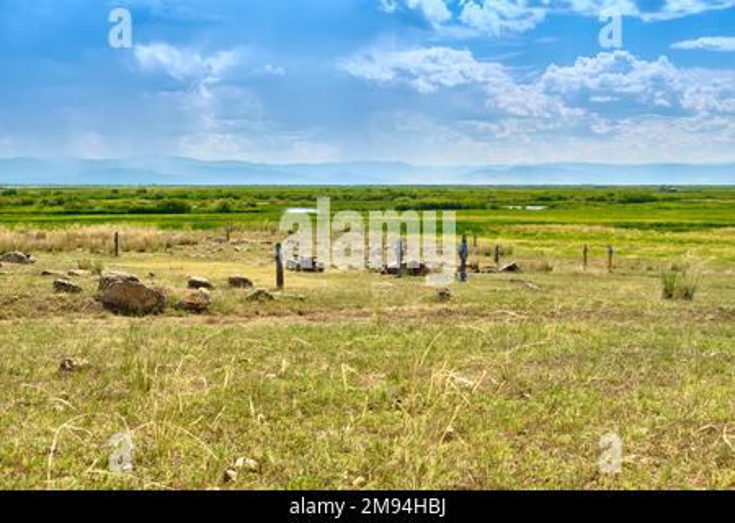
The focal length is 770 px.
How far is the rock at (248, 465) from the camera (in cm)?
724.6
